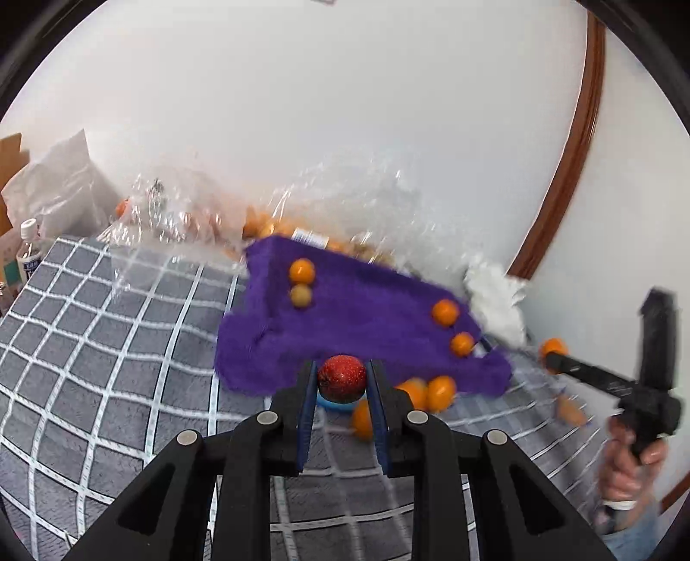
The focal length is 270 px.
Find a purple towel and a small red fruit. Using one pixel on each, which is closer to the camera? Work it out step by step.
Purple towel: at (366, 319), depth ≈ 33.4 cm
Small red fruit: at (341, 375), depth ≈ 11.0 cm
Compare the depths: 11.0 < 33.4
Closer to the camera: small red fruit
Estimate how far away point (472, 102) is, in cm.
41.2
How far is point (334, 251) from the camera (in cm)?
38.9
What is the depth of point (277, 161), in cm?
42.8
